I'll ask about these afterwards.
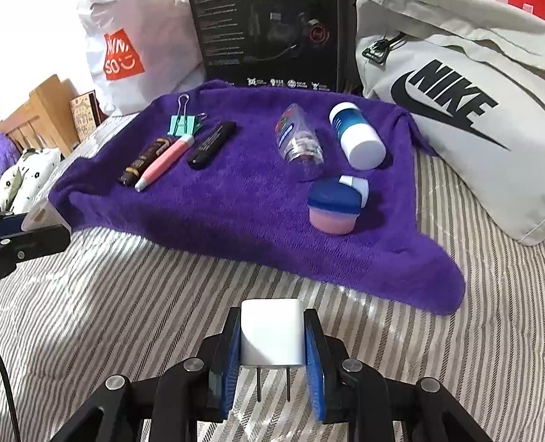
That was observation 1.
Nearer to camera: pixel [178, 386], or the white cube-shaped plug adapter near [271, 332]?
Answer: pixel [178, 386]
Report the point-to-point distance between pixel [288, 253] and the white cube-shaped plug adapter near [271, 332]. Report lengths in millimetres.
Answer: 67mm
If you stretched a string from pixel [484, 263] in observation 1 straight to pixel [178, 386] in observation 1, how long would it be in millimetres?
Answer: 226mm
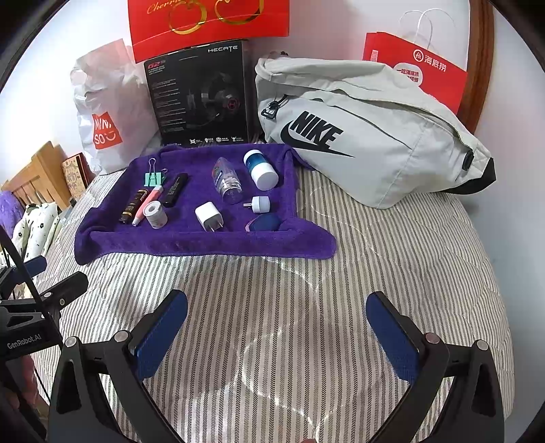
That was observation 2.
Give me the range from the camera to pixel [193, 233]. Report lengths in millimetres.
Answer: 228mm
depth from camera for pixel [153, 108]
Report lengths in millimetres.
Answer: 351mm
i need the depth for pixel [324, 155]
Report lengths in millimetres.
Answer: 302mm
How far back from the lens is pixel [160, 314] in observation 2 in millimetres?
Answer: 80mm
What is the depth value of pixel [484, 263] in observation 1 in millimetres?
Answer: 160mm
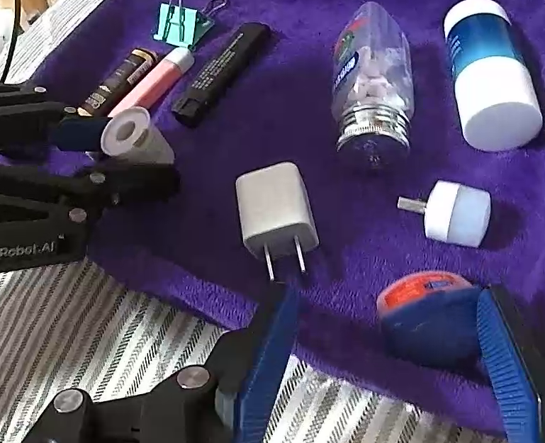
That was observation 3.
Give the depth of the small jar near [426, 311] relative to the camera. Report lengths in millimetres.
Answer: 126mm
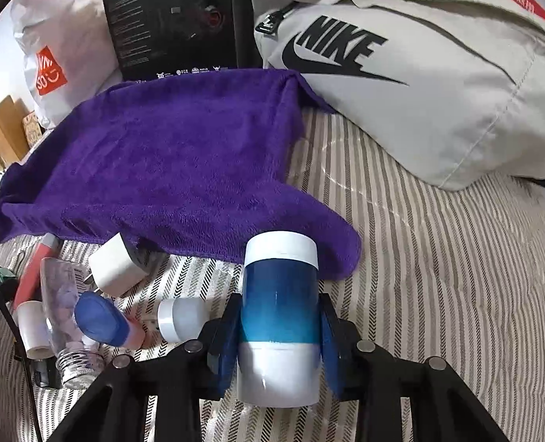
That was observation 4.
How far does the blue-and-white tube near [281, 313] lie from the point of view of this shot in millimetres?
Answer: 88mm
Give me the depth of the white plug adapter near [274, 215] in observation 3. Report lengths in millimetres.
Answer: 164mm
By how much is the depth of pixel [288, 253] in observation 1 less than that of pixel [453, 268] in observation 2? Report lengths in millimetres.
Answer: 78mm
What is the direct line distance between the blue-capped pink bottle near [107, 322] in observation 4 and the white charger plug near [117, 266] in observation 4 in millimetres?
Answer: 35mm
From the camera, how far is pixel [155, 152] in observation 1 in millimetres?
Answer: 274mm
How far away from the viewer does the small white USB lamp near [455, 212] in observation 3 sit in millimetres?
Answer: 147mm
